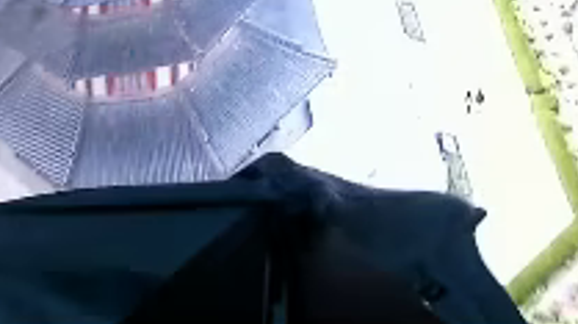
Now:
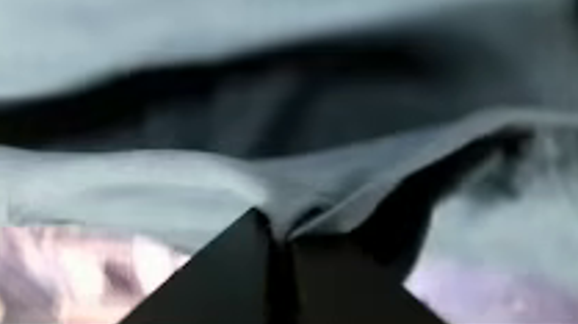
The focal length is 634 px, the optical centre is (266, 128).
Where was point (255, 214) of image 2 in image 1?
on the gripper
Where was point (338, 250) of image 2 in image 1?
on the gripper
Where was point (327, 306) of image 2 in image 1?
on the gripper
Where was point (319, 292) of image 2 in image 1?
on the gripper
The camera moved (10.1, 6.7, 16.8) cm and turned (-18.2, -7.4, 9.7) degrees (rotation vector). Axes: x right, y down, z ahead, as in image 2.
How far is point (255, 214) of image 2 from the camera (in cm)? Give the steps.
Same point in image 1: it moves with the camera, so can't triangulate
Depth by eye ≈ 14.9 cm
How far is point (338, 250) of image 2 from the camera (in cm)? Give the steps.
Same point in image 1: it moves with the camera, so can't triangulate
Depth by eye ≈ 12.8 cm
